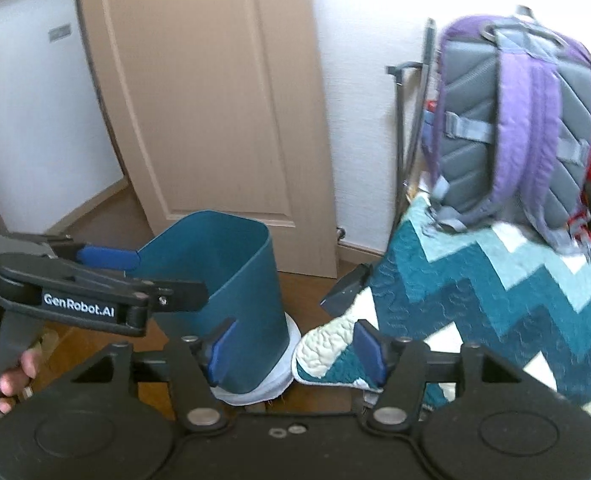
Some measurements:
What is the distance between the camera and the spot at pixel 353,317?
Estimated at 17.4 inches.

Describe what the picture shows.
Black robot grippers with blue tips, one labelled GenRobot, are in a room with a teal bin, a beige door, a zigzag-patterned quilt and a purple and grey backpack.

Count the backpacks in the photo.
There is one backpack.

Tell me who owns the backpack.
Can't tell from the photo.

